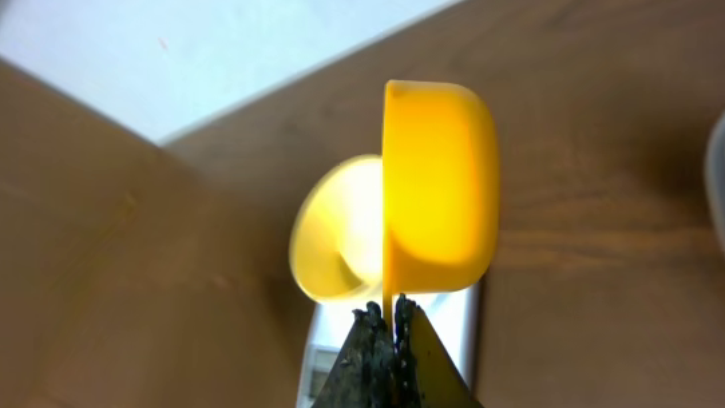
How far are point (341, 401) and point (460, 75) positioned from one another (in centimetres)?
44.2

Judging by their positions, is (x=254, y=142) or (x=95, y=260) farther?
(x=95, y=260)

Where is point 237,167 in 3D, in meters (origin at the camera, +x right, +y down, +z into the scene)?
(-0.200, -0.058, 0.702)

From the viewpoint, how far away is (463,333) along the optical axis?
0.303 meters

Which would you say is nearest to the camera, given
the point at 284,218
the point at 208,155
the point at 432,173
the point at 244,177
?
the point at 432,173

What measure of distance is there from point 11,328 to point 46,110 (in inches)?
16.43

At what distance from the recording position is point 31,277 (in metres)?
0.830

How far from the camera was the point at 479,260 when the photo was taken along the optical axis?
10.2cm

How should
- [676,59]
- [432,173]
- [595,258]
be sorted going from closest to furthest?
[432,173] → [595,258] → [676,59]

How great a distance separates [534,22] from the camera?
0.424 meters

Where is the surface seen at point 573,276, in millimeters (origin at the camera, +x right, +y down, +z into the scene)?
(144, 49, 292)

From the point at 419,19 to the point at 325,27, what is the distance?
13.4 centimetres

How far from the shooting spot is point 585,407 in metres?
0.255

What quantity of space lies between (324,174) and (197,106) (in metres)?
0.443

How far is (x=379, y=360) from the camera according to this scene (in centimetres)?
7.3

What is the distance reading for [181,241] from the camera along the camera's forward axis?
71.2 centimetres

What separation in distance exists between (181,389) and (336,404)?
1.778 ft

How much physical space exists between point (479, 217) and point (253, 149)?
636 mm

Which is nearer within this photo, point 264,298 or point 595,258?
point 595,258

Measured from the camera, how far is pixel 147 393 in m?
0.567

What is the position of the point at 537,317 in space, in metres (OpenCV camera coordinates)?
(0.120, 0.078, 0.296)

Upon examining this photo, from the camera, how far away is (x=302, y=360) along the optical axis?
1.376 ft
